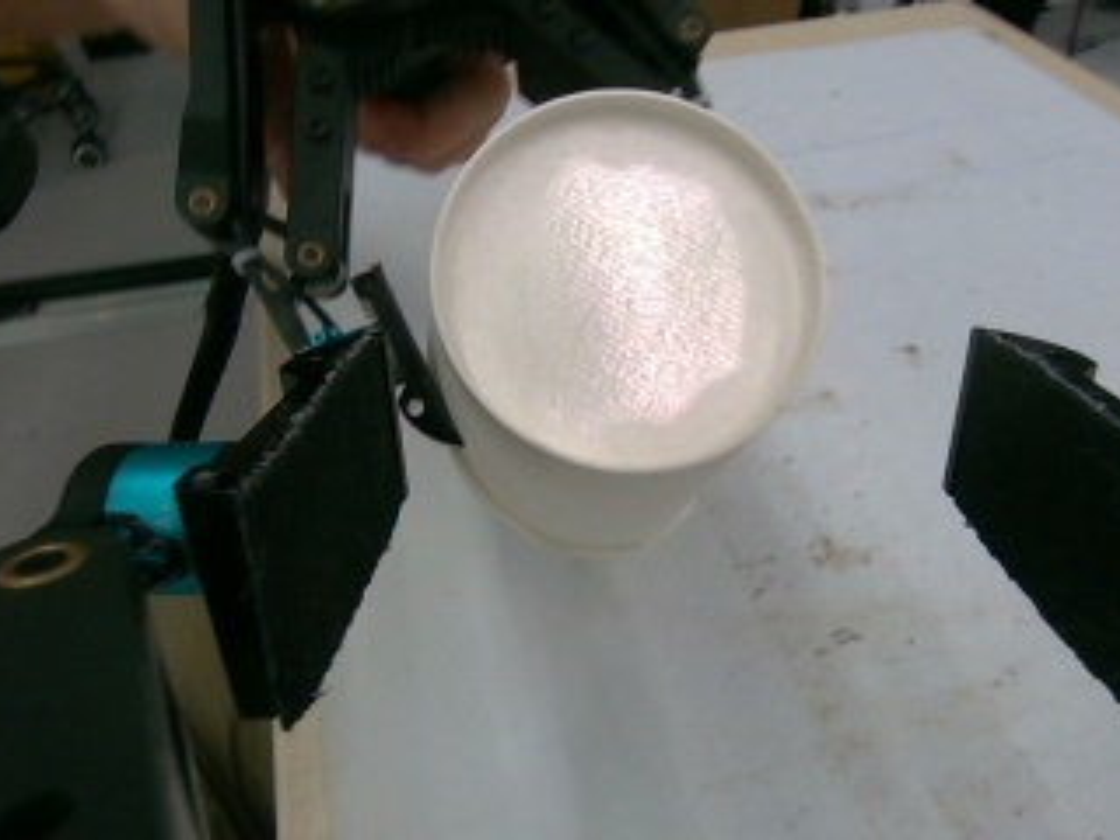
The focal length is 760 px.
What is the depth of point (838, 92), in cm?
50.4
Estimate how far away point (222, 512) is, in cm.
6.6
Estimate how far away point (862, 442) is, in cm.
29.8
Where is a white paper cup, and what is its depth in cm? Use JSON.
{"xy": [628, 288], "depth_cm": 13.3}
